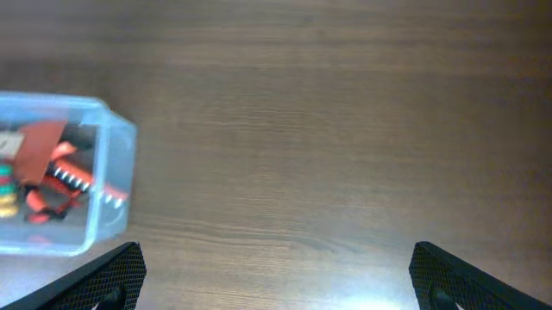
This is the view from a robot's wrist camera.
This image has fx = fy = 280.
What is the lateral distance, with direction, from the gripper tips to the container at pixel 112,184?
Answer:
left 8.4 inches
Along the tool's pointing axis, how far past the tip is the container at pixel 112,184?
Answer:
9.5 inches
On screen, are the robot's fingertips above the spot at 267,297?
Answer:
yes
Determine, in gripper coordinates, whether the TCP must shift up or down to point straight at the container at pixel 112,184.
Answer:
down
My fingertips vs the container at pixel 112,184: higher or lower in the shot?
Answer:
lower
